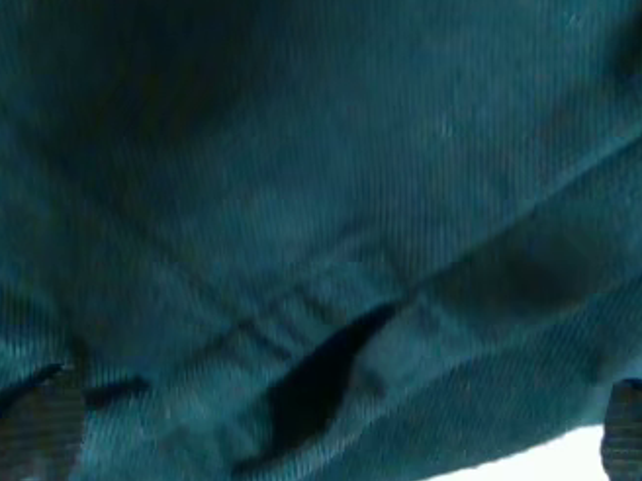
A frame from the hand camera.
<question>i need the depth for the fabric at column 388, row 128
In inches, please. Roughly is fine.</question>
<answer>4 inches.</answer>
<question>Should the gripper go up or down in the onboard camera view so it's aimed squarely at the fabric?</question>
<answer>Up.</answer>
